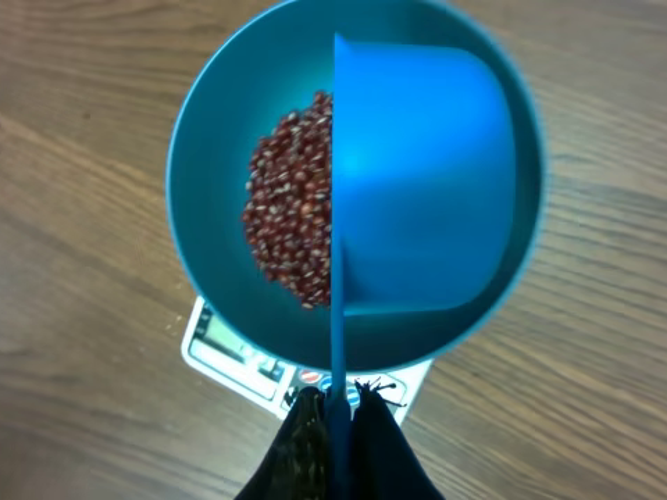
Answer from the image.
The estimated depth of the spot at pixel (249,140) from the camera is 9.9 in.
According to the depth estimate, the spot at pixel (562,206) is 10.4 in from the camera.
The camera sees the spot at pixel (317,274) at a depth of 9.5 in.
